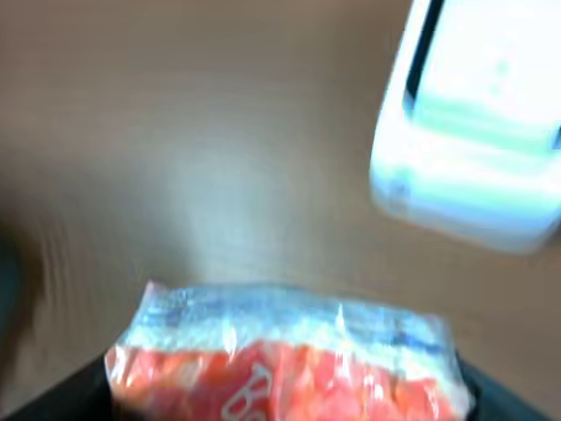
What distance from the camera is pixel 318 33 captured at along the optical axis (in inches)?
11.13

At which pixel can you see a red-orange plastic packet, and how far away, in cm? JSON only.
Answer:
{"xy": [286, 361], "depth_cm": 6.6}

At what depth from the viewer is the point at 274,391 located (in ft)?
0.218

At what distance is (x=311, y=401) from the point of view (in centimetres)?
6.6

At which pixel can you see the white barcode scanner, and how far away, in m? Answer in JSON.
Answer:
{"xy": [508, 115], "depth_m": 0.168}

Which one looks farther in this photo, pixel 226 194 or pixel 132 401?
pixel 226 194

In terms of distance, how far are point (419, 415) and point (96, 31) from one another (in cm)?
40.4

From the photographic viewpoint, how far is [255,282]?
0.858ft

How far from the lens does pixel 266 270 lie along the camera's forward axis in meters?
0.260

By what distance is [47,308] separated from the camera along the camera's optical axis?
31.6 cm

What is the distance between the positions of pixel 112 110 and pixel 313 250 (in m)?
0.212

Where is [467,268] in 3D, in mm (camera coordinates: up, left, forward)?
(-32, -104, 220)

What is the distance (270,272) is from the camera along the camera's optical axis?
0.259 m

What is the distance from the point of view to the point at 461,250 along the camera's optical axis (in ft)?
0.731

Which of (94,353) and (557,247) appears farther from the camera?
(94,353)

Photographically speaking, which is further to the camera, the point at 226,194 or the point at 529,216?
the point at 226,194

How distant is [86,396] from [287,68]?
25.8 cm

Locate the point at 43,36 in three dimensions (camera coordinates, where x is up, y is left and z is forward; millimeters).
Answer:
(169, 230, 387)

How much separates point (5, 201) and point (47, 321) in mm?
123
